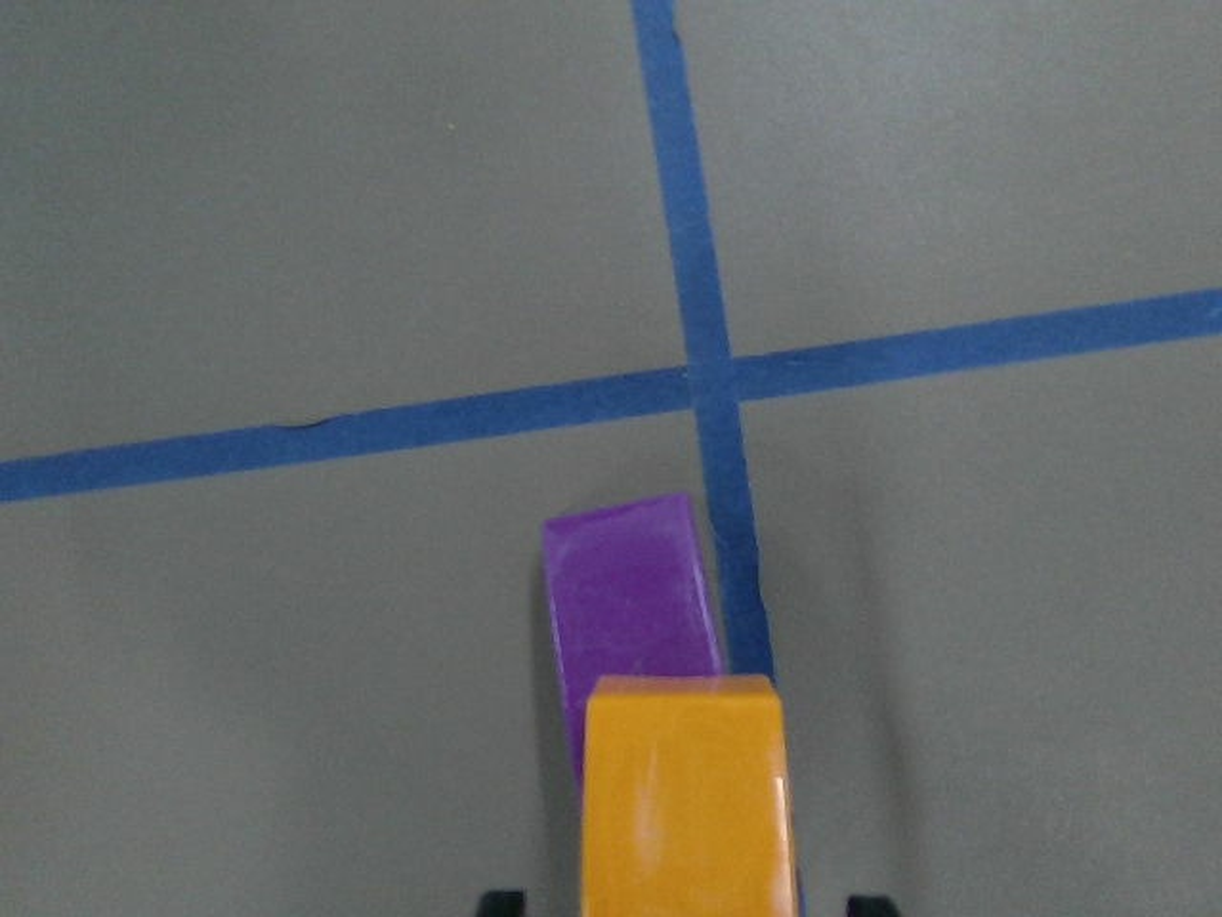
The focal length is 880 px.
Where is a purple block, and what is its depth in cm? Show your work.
Location: (625, 572)
Edges: (556, 651), (713, 621)
Span in pixels = sqrt((713 - 556)^2 + (651 - 621)^2) = 160 px
Physical span: about 3.2 cm
Depth = focal length * physical span / span in pixels = 880 * 3.2 / 160 = 17.6 cm
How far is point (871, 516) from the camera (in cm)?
19.5
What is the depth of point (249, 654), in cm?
20.6
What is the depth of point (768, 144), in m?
0.200
